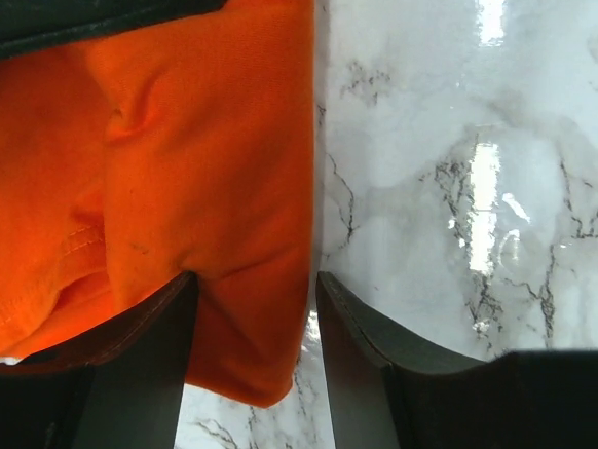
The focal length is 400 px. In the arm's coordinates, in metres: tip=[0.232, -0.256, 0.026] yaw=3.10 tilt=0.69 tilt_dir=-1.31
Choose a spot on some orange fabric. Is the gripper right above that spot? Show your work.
Orange fabric: at (115, 163)
Going straight down, the gripper lands at: (254, 280)
Offset right in the picture ≈ -0.042 m
Offset up in the picture ≈ 0.043 m
Picture right, in the arm's axes = (cos(yaw), sin(yaw)) = (cos(3.10), sin(3.10)) = (-0.999, 0.042)
Picture up, in the arm's axes = (-sin(yaw), cos(yaw)) = (-0.042, -0.999)
Move = offset right × picture right + offset up × picture up = -0.042 × (-0.999, 0.042) + 0.043 × (-0.042, -0.999) = (0.040, -0.045) m
New position = tip + move = (0.232, -0.256) + (0.040, -0.045) = (0.272, -0.301) m
Distance to move = √(0.040² + (-0.045)²) = 0.060 m
Lined up (within 0.02 m)? 0.060 ≥ 0.02, so no
